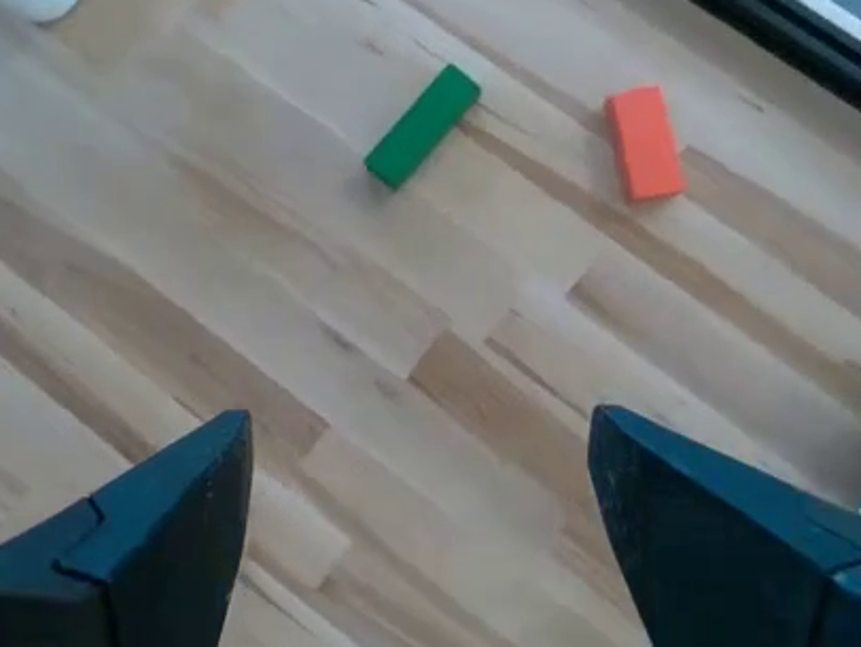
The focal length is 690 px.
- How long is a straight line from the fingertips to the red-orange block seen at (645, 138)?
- 12.8 inches.
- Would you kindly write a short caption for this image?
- Two colourful blocks await an open gripper on a wooden surface.
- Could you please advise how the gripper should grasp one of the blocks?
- Gently, across its narrower sides.
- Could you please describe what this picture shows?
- A gripper's two dark fingers are open above a wooden surface on which a green block and a red-orange block are lying.
